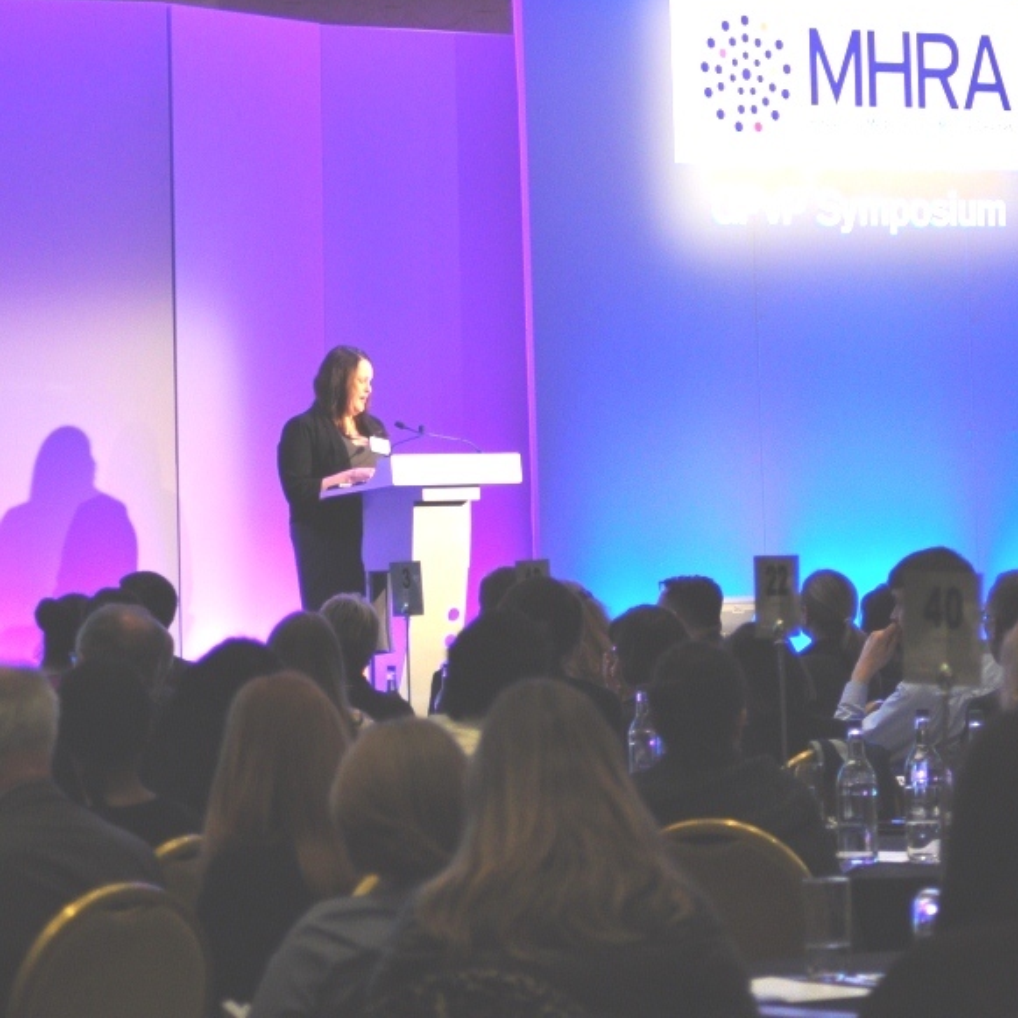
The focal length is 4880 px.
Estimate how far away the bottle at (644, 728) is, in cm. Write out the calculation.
Edge pixels: (640, 689), (647, 769)
Real span ≈ 19.6 cm
Span in pixels = √((647 − 640)² + (769 − 689)²) = 80 px
Depth = focal length × real span ÷ span in pixels = 4880 × 19.6 ÷ 80 = 1195.6 cm
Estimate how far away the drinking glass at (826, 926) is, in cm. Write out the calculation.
Edge pixels: (825, 876), (831, 975)
Real span ≈ 15.1 cm
Span in pixels = √((831 − 825)² + (975 − 876)²) = 99 px
Depth = focal length × real span ÷ span in pixels = 4880 × 15.1 ÷ 99 = 744.3 cm
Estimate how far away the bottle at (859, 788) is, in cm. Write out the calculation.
Edge pixels: (857, 727), (857, 865)
Real span ≈ 27.9 cm
Span in pixels = 865 − 727 = 138 px
Depth = focal length × real span ÷ span in pixels = 4880 × 27.9 ÷ 138 = 986.6 cm
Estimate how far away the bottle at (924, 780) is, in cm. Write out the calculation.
Edge pixels: (926, 716), (926, 861)
Real span ≈ 29.5 cm
Span in pixels = 861 − 716 = 145 px
Depth = focal length × real span ÷ span in pixels = 4880 × 29.5 ÷ 145 = 992.8 cm
